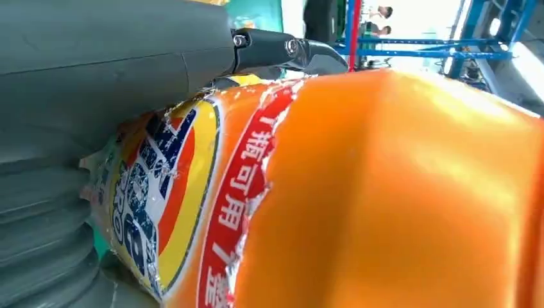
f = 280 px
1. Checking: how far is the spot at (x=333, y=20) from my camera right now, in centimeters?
approx. 124.4 cm
